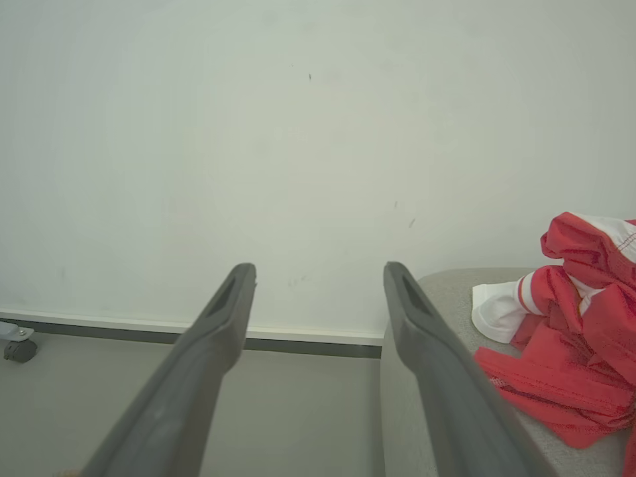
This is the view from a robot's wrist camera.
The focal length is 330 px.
- Check which of the point at column 355, row 289 and the point at column 595, row 399 is farther from the camera.
= point at column 355, row 289
- What's the distance to the point at column 167, row 165 from the camera position? Use inches.
= 24.1
- What is the distance between the camera and the point at column 371, row 284? Use inches.
= 25.6
- Find the real distance, not the image one, between the point at column 320, row 377 and the point at column 371, row 284. Use inches.
= 9.7
- Let me check the distance from the point at column 167, row 165 to the point at column 355, row 289. Use inches.
= 17.0
- Which is nearer to the camera, would you say: the point at column 320, row 377 or the point at column 270, row 452?
= point at column 270, row 452
- How far away does the point at column 584, row 201 sit from the point where this was shot? Use inches.
= 20.6
- how far between the point at column 584, row 201 and the point at column 595, row 399
Use inches.
= 17.4
